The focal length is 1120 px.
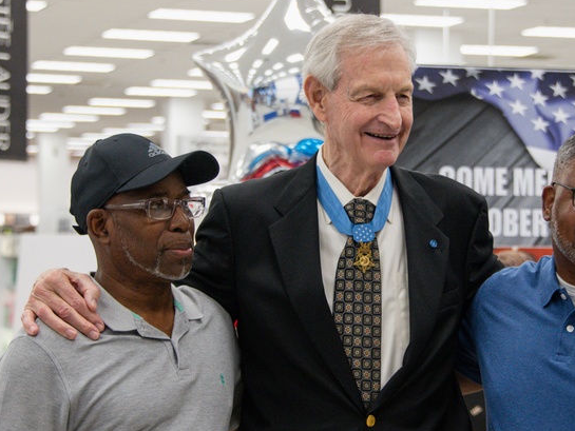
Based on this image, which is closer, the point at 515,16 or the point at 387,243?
the point at 387,243

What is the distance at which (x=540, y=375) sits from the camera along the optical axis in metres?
1.89

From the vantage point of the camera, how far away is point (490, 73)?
411 centimetres

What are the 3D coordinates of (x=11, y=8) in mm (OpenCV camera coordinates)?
(-2677, -2010, 11140)

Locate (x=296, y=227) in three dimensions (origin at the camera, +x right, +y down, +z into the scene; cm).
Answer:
(2, 2, 213)

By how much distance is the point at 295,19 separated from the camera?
3.61 meters

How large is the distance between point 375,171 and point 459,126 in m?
1.99

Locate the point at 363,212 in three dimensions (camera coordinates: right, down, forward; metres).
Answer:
(0.15, -0.01, 2.16)

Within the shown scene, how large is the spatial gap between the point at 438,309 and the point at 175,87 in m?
17.9

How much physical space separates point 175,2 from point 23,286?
4.45 m

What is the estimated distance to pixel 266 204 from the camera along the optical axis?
85.3 inches

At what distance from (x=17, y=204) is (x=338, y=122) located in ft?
100

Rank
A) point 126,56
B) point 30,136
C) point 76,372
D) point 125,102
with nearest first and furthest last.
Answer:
point 76,372
point 126,56
point 125,102
point 30,136

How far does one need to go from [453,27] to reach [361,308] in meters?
12.5

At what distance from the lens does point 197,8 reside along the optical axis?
516 inches

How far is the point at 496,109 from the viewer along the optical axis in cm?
409

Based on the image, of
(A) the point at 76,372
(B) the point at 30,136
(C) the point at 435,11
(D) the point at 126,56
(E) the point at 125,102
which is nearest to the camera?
(A) the point at 76,372

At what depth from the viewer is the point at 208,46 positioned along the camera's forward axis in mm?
15070

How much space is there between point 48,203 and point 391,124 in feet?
64.4

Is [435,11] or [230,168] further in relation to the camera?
[435,11]

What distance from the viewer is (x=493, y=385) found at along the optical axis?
1978 mm

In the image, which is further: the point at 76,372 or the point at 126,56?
the point at 126,56

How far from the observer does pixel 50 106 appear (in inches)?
867
